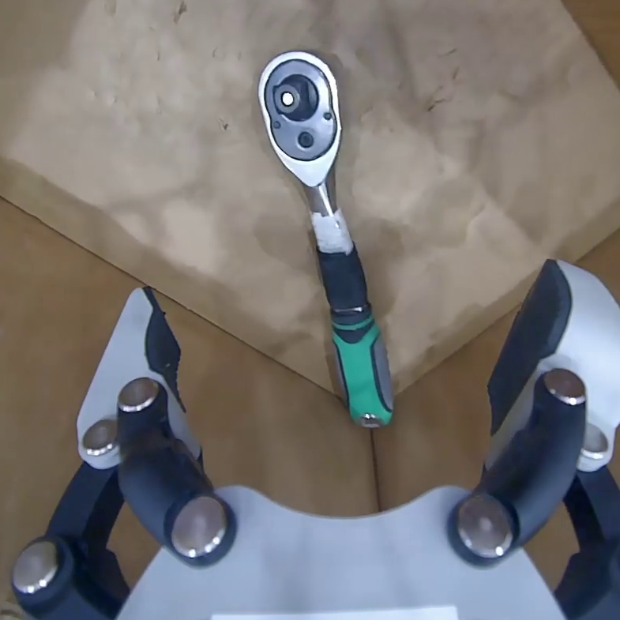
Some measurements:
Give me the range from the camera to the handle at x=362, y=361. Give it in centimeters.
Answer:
20.3
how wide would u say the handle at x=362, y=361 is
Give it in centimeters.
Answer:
2.4
